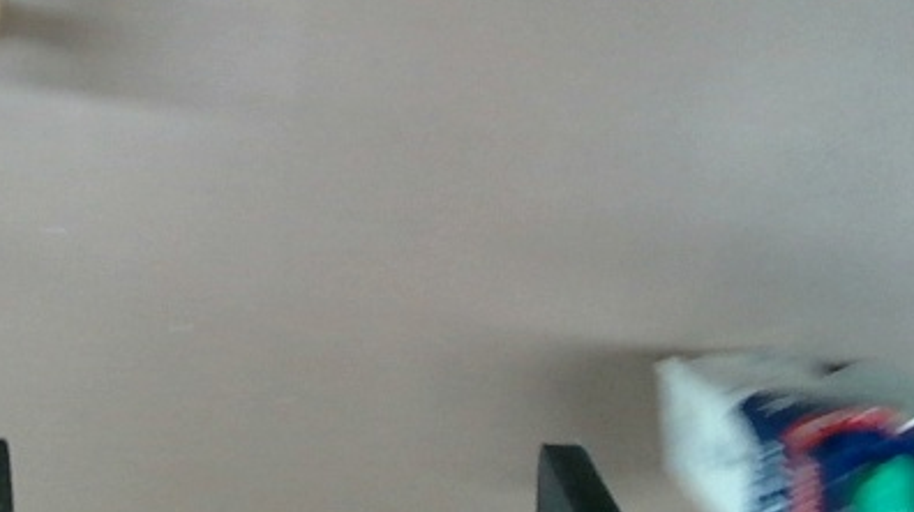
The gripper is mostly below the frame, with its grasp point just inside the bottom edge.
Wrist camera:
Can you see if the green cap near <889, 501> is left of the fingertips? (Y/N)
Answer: N.
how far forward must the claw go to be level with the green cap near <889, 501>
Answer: Roughly 218 millimeters.
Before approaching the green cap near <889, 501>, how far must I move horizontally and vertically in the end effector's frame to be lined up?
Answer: Right 256 millimeters, down 108 millimeters.
